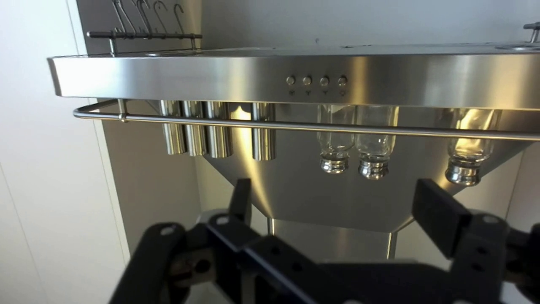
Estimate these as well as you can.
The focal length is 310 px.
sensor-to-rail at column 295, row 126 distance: 35cm
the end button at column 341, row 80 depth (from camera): 30cm
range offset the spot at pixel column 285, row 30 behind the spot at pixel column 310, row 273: 68cm
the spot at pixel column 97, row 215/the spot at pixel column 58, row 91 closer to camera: the spot at pixel column 58, row 91
